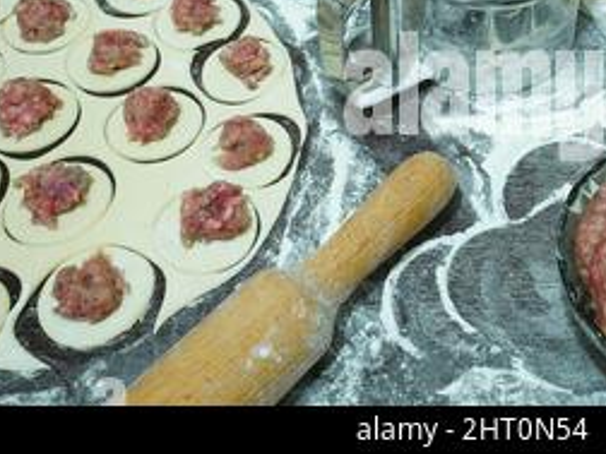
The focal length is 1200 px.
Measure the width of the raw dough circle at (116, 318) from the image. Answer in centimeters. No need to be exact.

The raw dough circle at (116, 318): about 6 centimeters.

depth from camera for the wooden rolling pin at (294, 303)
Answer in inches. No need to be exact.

22 inches or so.

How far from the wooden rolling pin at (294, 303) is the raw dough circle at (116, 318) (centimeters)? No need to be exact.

Looks like 10 centimeters.

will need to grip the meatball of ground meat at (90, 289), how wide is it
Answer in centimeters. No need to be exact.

Roughly 4 centimeters.

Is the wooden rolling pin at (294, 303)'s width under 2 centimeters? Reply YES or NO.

NO

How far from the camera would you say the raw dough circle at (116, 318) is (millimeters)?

Roughly 588 millimeters.

